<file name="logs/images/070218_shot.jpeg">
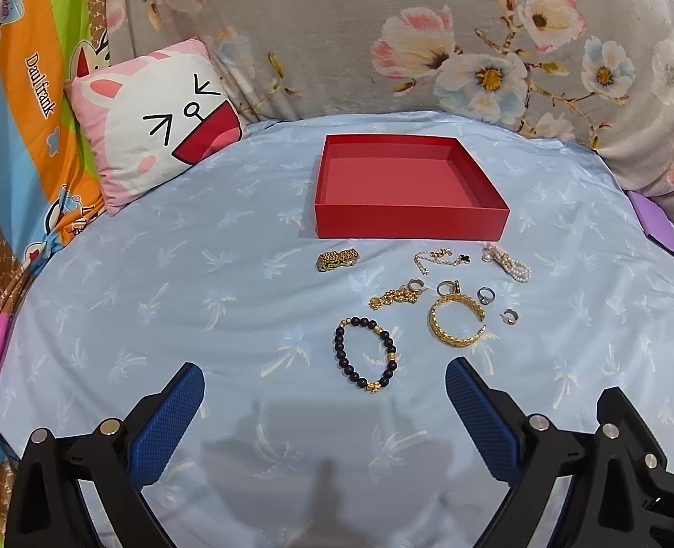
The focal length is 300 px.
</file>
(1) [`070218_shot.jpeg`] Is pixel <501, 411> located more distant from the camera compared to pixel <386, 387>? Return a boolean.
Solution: False
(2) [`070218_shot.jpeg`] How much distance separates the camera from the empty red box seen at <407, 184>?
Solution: About 455 millimetres
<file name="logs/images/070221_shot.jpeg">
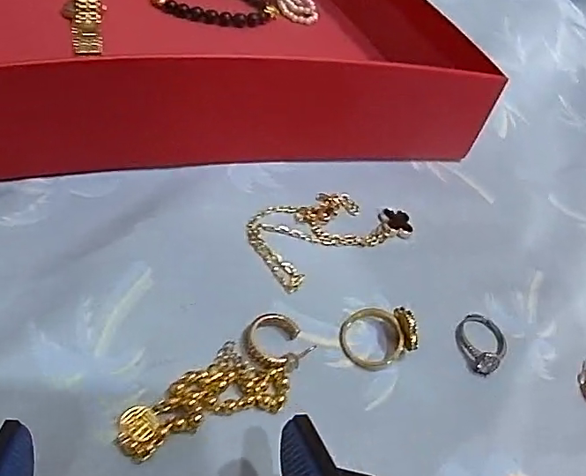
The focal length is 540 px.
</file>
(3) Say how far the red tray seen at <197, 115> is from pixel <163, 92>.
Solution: About 17 millimetres
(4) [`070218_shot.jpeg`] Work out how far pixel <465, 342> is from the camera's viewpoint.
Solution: About 249 millimetres
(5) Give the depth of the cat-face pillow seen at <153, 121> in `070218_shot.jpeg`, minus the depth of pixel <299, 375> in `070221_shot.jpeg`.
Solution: 287 millimetres
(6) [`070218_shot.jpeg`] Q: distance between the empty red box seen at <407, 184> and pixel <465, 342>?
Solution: About 291 millimetres
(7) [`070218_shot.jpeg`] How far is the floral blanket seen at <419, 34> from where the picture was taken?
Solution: About 442 millimetres
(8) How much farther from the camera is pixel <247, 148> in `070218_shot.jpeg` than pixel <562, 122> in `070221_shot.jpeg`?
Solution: 228 millimetres
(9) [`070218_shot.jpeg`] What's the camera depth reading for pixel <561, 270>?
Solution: About 309 millimetres
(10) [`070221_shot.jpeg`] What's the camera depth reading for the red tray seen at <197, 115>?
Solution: About 185 millimetres
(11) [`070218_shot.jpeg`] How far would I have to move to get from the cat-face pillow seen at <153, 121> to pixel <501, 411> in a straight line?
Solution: About 646 millimetres
